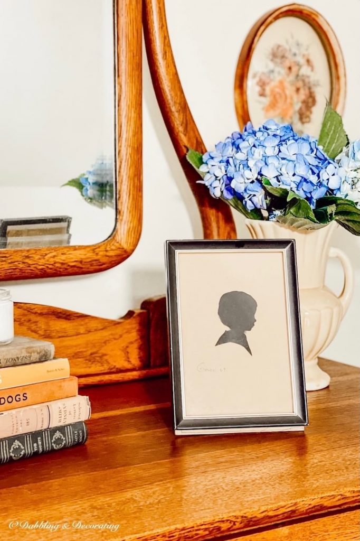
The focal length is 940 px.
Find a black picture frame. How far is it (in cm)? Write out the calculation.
Pixel: (293, 343)
Edge pixels: (222, 241), (249, 430)
Size in pixels = sqrt((249 - 222)^2 + (430 - 241)^2) = 191 px
Physical size ≈ 21.1 cm
Depth = focal length * physical size / size in pixels = 940 * 21.1 / 191 = 103.8 cm
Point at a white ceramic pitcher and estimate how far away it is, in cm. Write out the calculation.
Pixel: (313, 291)
Edge pixels: (302, 231), (328, 383)
Size in pixels = sqrt((328 - 302)^2 + (383 - 231)^2) = 154 px
Physical size ≈ 18.9 cm
Depth = focal length * physical size / size in pixels = 940 * 18.9 / 154 = 115.4 cm
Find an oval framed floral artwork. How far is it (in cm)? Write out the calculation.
Pixel: (290, 70)
Edge pixels: (276, 120), (306, 6)
Size in pixels = sqrt((306 - 276)^2 + (120 - 6)^2) = 118 px
Physical size ≈ 17.3 cm
Depth = focal length * physical size / size in pixels = 940 * 17.3 / 118 = 137.8 cm
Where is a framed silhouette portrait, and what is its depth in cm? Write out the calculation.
Pixel: (235, 336)
Edge pixels: (226, 240), (244, 430)
Size in pixels = sqrt((244 - 226)^2 + (430 - 240)^2) = 191 px
Physical size ≈ 21.1 cm
Depth = focal length * physical size / size in pixels = 940 * 21.1 / 191 = 103.8 cm
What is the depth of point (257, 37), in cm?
132.1
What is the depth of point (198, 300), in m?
1.049
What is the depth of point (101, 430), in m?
1.026
